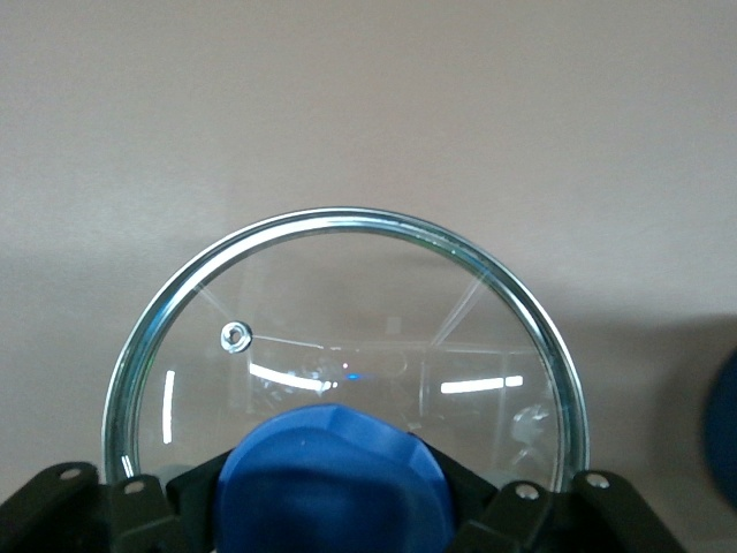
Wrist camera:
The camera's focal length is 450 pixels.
> Quick one: depth of the point at (x=115, y=532)? No need to be exact. Don't use digits.
Nine centimetres
> Quick one: depth of the point at (x=410, y=182)? No need to be exact. Don't use digits.
Thirty centimetres
> Quick one: depth of the point at (x=177, y=485)? No need to be exact. Don't use digits.
Eleven centimetres
> Quick one: depth of the point at (x=541, y=326)? No need to be exact. Don't use digits.
Eighteen centimetres
